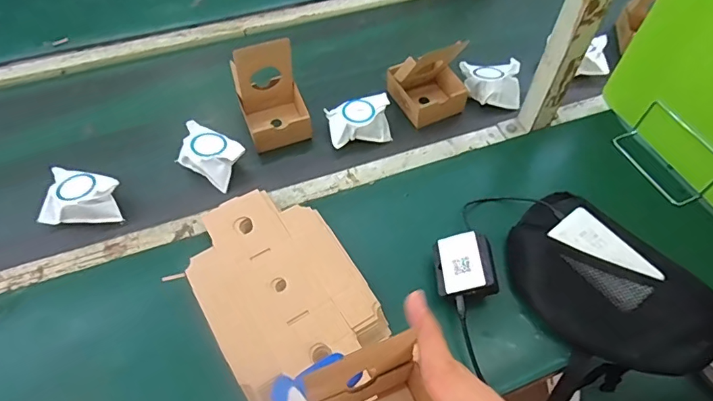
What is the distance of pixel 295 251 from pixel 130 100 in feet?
1.534

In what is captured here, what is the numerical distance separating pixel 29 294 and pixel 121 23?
1.999 feet

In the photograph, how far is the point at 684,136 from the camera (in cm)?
72.1

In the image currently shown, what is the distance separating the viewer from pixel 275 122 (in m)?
0.815

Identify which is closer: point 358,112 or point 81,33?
point 358,112

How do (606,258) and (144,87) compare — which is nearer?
(606,258)

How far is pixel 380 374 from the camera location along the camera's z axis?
1.246ft

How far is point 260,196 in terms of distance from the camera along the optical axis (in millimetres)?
690

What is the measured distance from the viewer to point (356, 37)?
1.015 metres

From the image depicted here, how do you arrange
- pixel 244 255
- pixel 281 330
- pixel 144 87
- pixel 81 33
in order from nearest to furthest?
pixel 281 330 < pixel 244 255 < pixel 144 87 < pixel 81 33

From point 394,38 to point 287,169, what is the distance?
42.2 cm

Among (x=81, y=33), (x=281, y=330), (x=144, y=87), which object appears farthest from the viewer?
(x=81, y=33)

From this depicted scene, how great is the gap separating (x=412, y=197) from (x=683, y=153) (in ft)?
1.425

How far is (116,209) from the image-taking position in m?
0.686

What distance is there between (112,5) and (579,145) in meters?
0.992

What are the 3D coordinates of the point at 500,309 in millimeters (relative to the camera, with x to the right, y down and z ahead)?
(193, 146, 625)

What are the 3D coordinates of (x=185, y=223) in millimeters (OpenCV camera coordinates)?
(-252, 33, 688)

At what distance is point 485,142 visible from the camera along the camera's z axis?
30.81 inches

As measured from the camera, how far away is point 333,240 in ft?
2.105

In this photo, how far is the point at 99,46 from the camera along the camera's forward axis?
94.1 centimetres

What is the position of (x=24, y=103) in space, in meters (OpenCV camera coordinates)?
(-0.596, -0.174, 0.844)

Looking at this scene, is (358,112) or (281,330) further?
(358,112)

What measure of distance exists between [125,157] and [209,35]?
320 mm
